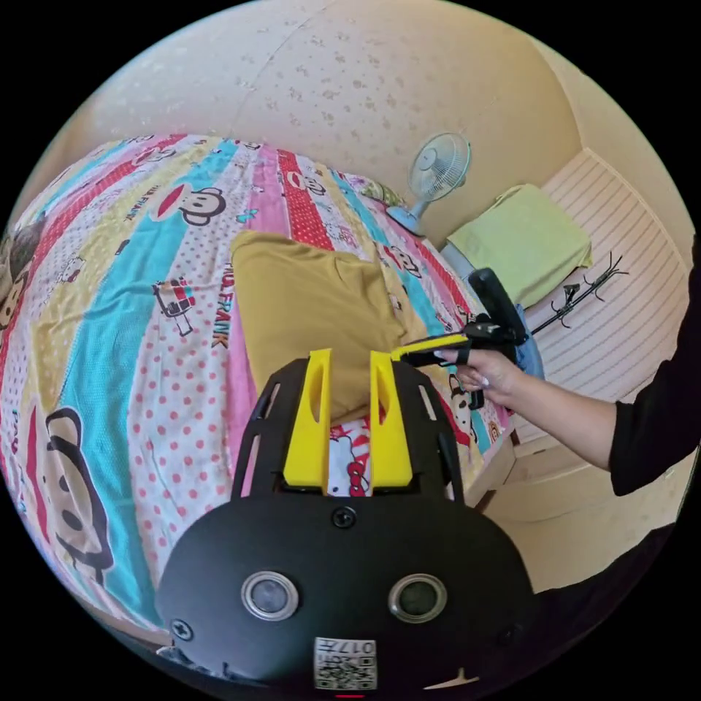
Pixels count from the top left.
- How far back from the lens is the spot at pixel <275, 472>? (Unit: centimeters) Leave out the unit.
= 6.2
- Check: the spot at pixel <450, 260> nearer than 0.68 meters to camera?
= No
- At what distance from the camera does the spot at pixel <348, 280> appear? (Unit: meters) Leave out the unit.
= 0.282
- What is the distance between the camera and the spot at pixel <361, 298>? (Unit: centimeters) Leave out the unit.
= 28.0
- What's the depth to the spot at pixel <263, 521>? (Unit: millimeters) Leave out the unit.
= 43
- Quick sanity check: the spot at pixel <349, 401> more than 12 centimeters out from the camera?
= Yes
